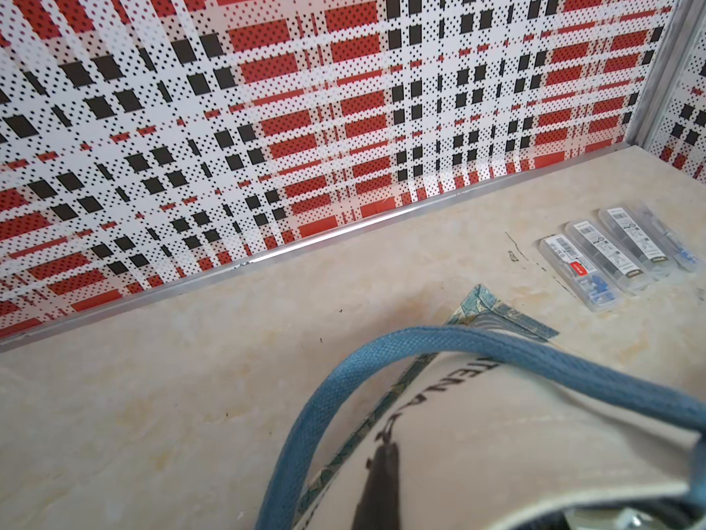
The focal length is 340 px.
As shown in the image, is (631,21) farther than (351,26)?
Yes

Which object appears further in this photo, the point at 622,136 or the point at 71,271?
the point at 622,136

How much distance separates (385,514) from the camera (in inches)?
2.77

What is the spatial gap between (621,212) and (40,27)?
2.463 ft

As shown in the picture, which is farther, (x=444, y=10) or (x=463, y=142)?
(x=463, y=142)

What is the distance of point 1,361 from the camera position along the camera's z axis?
0.543 m

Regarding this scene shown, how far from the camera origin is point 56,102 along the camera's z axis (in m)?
0.434

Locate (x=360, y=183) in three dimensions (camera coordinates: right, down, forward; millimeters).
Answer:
(18, -133, 605)

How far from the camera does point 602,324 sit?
38.6 centimetres

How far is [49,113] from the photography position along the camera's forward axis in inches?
17.27

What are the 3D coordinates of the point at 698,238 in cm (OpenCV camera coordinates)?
(51.5, -3.7, 44.4)

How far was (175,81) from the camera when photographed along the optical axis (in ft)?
1.471

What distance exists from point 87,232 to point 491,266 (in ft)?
1.915

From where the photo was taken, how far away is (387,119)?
0.544 m

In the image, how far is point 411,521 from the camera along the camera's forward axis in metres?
0.068

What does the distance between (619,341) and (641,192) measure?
31.7cm

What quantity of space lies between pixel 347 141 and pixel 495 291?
31.6 centimetres
